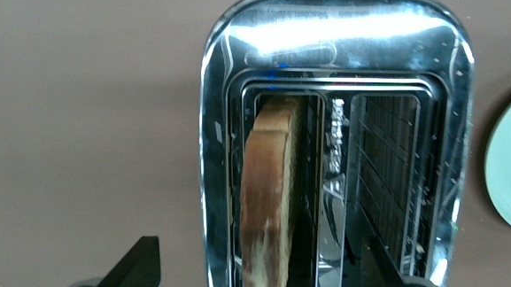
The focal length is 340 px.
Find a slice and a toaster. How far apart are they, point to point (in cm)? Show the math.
Slice: pixel (269, 197), depth: about 15.1 cm
Toaster: pixel (375, 60), depth: about 17.6 cm
Offset across the image: about 8.4 cm
Depth offset = 17.6 - 15.1 = 2.5 cm
Total distance = sqrt(offset across the image^2 + depth offset^2) = sqrt(8.4^2 + 2.5^2) = 8.8 cm
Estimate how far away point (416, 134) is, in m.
0.191
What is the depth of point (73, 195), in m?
0.389
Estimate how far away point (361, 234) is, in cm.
25.6
